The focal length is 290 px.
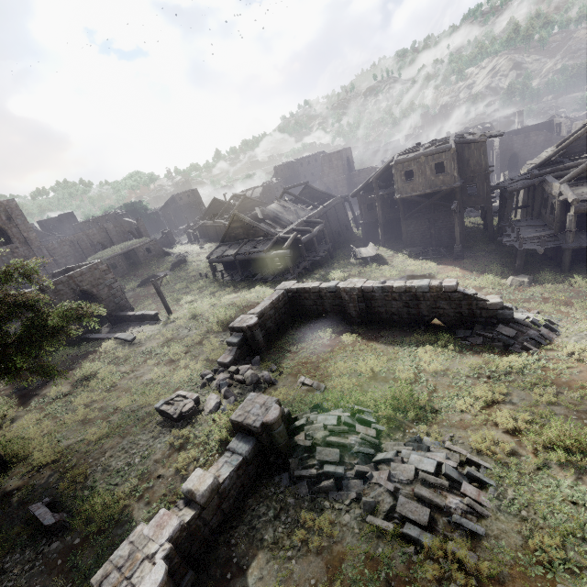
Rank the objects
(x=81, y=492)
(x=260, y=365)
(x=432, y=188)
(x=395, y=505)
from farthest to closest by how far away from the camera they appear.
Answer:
1. (x=432, y=188)
2. (x=260, y=365)
3. (x=81, y=492)
4. (x=395, y=505)

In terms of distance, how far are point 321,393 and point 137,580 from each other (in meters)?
8.01

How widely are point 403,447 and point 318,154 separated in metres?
73.4

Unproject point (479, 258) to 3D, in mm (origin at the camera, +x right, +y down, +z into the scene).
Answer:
(15148, -2880, 23938)

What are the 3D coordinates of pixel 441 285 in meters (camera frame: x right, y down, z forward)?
(7.38, -0.39, 14.63)

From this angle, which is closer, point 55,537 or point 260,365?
point 55,537

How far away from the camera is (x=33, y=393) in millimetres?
16531

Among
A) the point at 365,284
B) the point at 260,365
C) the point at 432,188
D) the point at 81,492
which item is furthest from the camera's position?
the point at 432,188

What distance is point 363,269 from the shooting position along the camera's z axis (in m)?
26.8

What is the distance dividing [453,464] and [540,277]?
1620 cm

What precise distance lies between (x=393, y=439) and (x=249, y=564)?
5463 mm

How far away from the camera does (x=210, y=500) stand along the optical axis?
780 centimetres

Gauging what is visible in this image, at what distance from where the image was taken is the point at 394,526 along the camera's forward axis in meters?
7.00

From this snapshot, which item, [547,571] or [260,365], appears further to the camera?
[260,365]

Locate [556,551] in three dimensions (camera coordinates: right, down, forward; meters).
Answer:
(5.22, 5.13, 5.83)

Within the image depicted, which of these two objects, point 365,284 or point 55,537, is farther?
point 365,284

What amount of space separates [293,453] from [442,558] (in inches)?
189

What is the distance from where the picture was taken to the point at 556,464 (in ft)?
24.8

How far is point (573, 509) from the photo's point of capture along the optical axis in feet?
21.4

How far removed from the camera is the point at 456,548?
6293 millimetres

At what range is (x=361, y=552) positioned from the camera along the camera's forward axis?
6.80m

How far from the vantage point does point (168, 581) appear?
20.8 ft

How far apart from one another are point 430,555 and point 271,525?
407 cm
